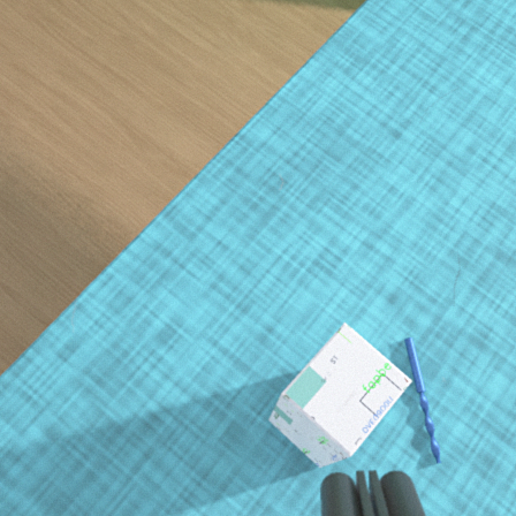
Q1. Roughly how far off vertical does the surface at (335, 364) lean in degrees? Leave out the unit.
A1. 90

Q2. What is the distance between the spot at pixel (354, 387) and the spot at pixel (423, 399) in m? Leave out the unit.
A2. 0.09

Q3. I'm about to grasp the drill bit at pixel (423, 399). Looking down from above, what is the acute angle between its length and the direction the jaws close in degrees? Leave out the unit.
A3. 81

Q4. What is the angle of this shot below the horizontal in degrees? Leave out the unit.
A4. 70

